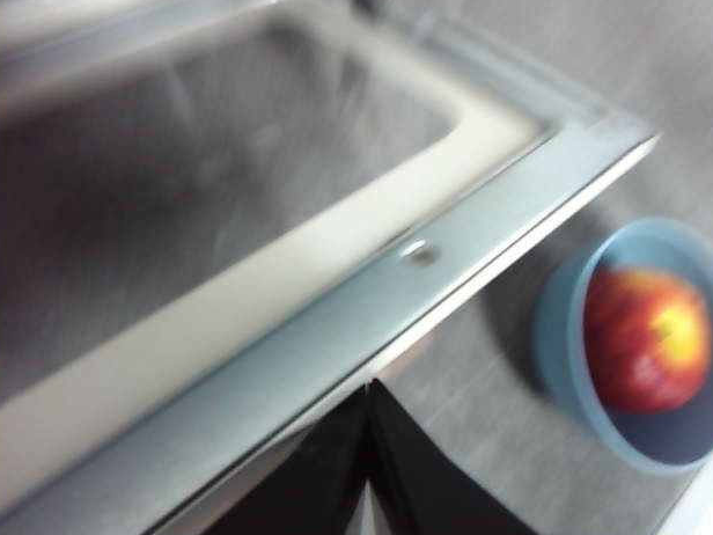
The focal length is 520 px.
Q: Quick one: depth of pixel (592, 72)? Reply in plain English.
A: Close to 35.0 cm.
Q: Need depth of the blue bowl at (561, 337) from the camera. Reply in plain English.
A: Depth: 25.3 cm.
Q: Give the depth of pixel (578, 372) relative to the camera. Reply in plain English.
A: Pixel (578, 372) sits about 24.4 cm away.
